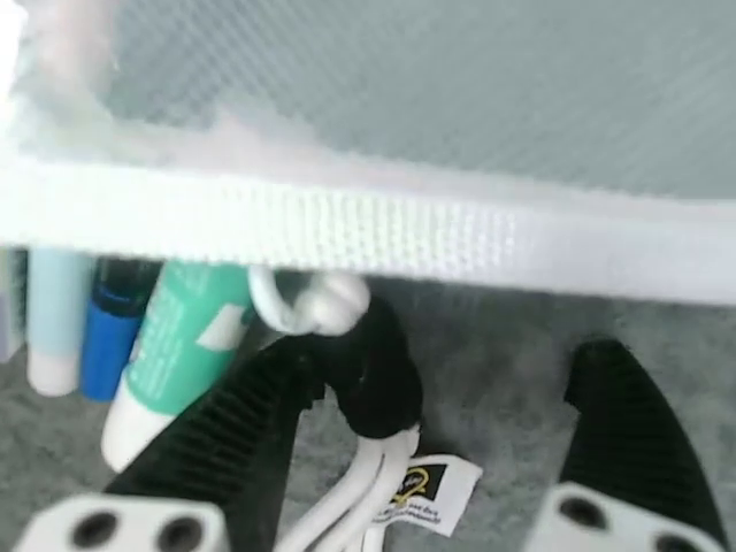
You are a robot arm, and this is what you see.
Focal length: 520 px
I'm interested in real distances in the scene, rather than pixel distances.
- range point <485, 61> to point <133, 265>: 73 mm
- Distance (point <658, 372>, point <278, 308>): 83 mm
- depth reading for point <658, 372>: 112 mm
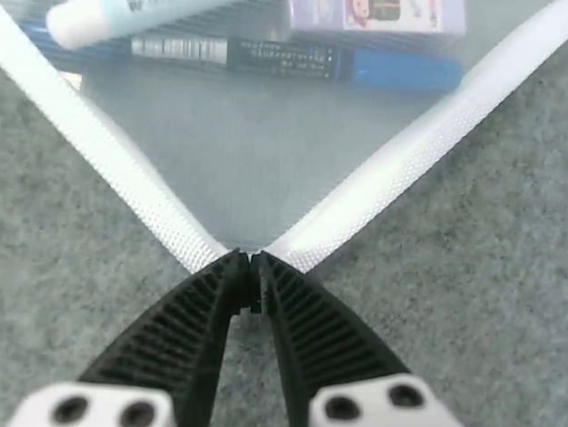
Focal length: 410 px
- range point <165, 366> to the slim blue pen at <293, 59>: 105 mm
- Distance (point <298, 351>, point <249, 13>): 108 mm
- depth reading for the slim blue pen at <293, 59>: 141 mm
